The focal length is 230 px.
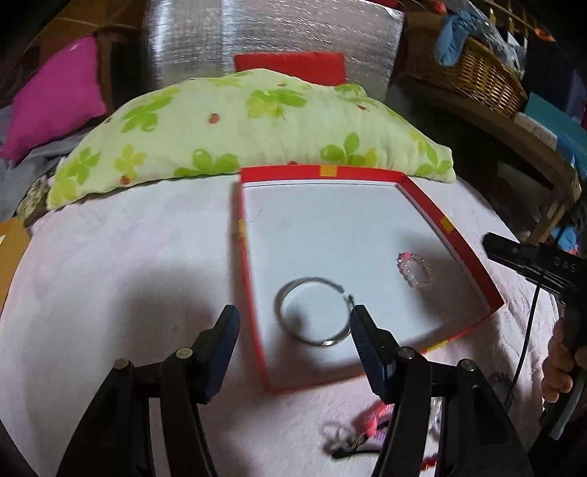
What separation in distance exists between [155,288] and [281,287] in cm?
11.9

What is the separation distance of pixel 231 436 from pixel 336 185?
1.059ft

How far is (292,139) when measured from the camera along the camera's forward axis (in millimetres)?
316

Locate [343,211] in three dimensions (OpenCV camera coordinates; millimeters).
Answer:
(64, -51, 276)

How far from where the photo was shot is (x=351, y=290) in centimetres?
19.6

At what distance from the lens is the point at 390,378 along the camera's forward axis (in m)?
0.07

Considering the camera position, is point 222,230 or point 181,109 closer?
point 222,230

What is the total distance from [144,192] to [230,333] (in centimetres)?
30.3

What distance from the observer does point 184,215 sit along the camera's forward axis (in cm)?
25.4

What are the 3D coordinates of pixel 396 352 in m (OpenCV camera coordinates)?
(0.041, 0.040, 0.077)

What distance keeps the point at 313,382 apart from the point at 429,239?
0.23 metres

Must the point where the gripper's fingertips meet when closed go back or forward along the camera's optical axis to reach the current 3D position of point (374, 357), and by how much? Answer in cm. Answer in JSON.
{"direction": "back", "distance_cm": 5.2}

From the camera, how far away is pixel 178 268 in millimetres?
200

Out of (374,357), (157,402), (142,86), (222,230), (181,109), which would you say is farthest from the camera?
(142,86)

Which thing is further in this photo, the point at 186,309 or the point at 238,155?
the point at 238,155

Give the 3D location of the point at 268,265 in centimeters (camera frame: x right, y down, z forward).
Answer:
(-2.3, 1.3, 20.7)

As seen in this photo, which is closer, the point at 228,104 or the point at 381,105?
the point at 228,104

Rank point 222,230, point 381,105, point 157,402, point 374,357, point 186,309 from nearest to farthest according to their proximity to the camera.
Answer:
point 374,357
point 157,402
point 186,309
point 222,230
point 381,105

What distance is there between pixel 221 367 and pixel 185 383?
0.02 metres

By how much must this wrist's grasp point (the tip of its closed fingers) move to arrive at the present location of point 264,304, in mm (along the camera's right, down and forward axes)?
(-23, 8, 48)

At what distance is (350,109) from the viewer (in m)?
0.33

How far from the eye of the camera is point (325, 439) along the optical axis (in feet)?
0.38

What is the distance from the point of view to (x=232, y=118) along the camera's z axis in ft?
0.95

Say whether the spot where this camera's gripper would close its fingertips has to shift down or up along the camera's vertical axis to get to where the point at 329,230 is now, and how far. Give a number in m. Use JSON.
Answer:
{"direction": "up", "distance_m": 0.058}

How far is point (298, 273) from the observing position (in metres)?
0.20

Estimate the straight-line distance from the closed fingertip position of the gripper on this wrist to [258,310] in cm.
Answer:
5.3

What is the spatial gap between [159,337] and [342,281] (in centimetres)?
16.8
